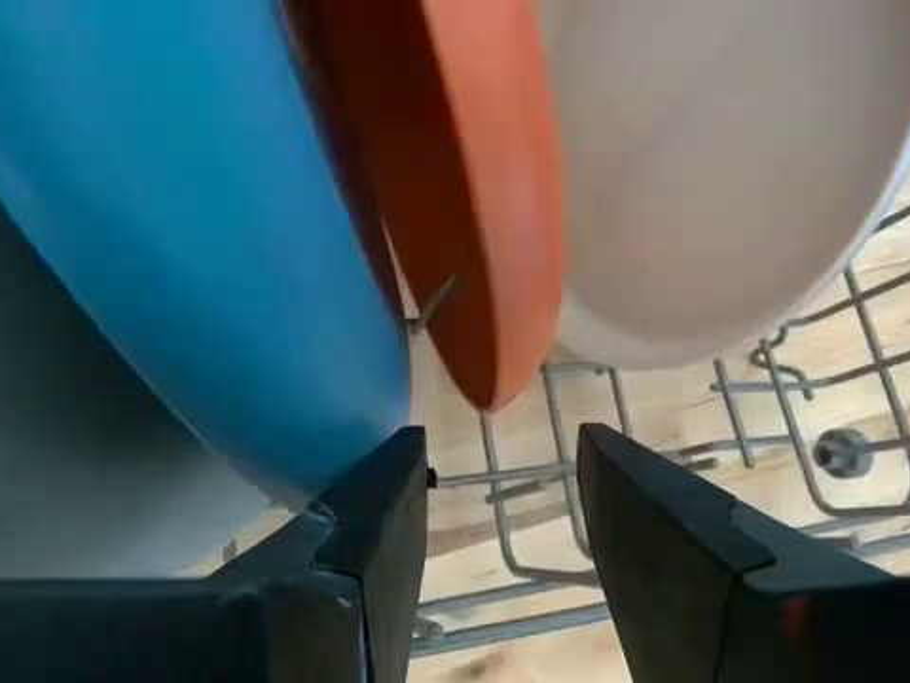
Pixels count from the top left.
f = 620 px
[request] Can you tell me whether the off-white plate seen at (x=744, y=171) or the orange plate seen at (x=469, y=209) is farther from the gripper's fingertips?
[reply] The off-white plate
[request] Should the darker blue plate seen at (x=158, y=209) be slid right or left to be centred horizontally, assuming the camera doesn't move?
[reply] Right
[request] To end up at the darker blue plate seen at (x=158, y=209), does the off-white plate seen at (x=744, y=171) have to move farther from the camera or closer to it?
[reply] Closer
